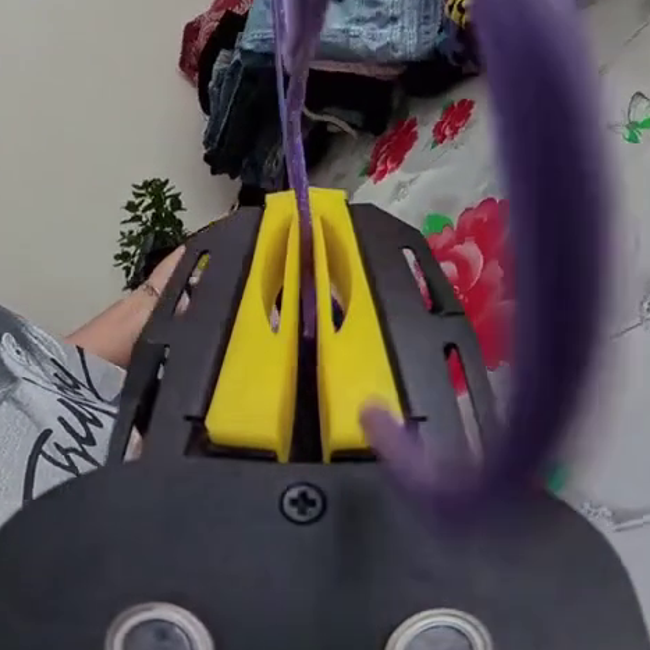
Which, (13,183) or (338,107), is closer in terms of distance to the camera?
(338,107)

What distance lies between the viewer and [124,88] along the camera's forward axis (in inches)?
61.10

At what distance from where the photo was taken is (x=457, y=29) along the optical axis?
0.419 m

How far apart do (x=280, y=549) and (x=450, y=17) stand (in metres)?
0.607

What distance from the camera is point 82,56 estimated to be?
4.625 ft

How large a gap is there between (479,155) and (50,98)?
2.039 meters

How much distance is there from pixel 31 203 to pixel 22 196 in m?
0.058

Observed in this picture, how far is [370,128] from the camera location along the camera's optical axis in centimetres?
76.1

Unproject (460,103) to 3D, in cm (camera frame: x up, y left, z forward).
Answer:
(33.1, -22.3, 52.5)

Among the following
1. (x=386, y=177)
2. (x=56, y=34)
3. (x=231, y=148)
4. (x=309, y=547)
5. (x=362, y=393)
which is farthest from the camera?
(x=56, y=34)

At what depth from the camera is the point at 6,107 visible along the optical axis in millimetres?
1315

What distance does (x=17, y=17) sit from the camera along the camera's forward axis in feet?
3.867

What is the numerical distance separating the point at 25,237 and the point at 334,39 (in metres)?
1.792

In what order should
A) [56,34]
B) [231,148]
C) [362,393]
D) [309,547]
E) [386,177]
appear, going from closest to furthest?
[309,547] < [362,393] < [386,177] < [231,148] < [56,34]

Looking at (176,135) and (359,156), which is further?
(176,135)

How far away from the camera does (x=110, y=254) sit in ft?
5.612

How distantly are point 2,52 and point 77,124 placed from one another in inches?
24.95

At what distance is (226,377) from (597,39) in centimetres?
50.1

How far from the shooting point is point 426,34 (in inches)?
19.76

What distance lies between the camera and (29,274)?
62.05 inches

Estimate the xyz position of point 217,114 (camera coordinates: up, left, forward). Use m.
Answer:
(0.588, 0.308, 0.969)

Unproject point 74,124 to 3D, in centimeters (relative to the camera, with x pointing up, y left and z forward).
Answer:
(91.7, 125.9, 149.5)
